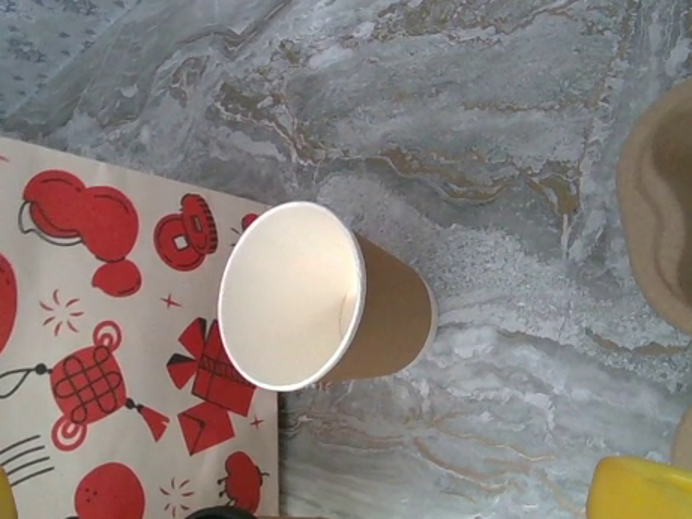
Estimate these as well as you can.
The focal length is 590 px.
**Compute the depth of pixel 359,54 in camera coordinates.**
It's 40.0 cm away.

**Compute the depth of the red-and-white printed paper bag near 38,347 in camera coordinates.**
It's 26.6 cm away.

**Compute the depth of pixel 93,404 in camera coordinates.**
It's 28.1 cm away.

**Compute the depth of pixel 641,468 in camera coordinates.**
It's 8.7 cm away.

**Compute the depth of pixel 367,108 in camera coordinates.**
It's 38.6 cm away.

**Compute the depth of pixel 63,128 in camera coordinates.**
It's 65.7 cm away.

